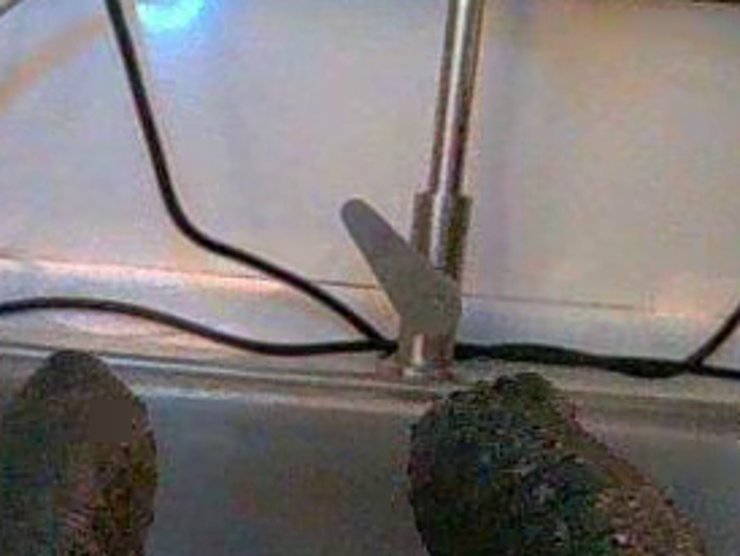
Looking at this photo, is the spot at (414, 260) farther from the camera than the spot at (598, 206)?
=> No
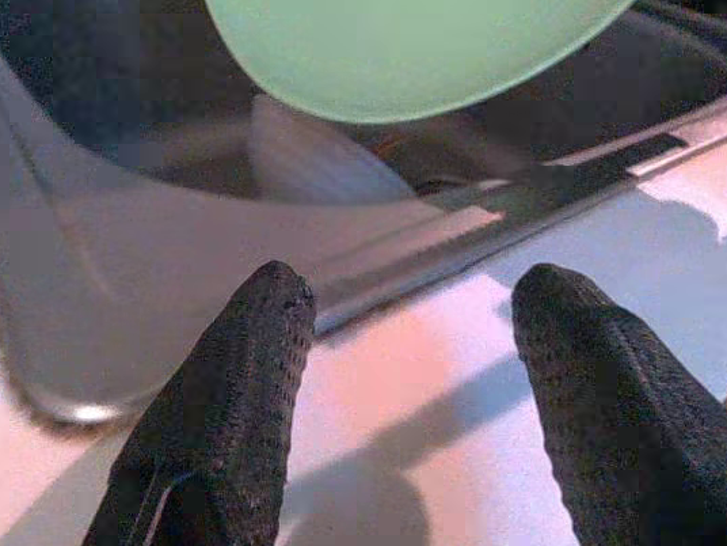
Looking at this photo, is the spot at (419, 280) farther from the camera than the green plate at (425, 8)?
=> No
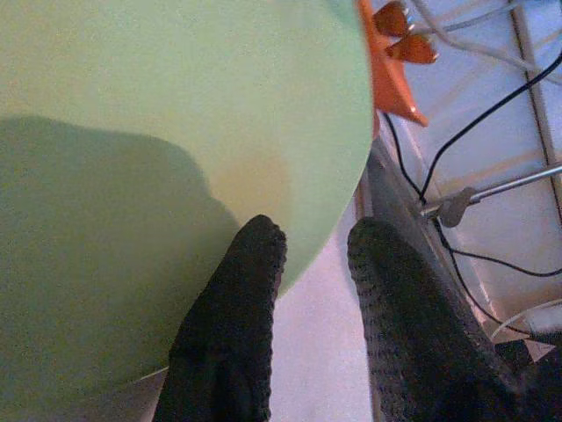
Looking at this photo, is the spot at (217, 290) farther from the camera than the plate at (159, 132)?
=> No
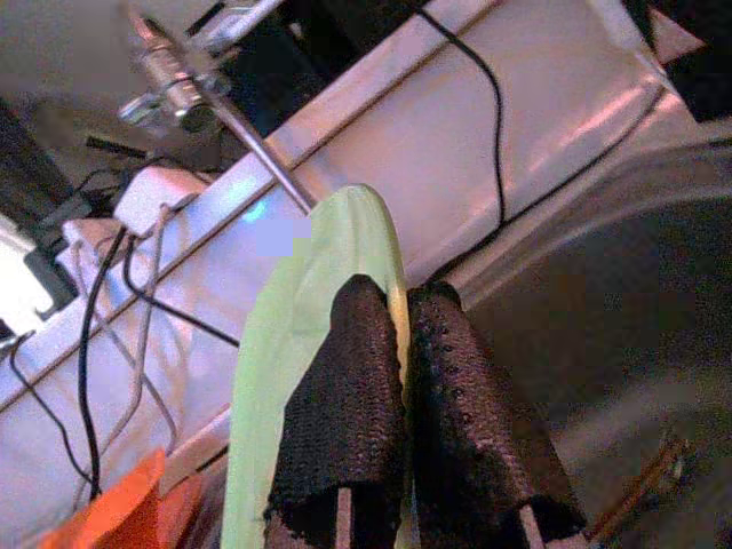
Looking at this photo, is the spot at (196, 211) farther from the camera than the spot at (431, 524)?
=> Yes
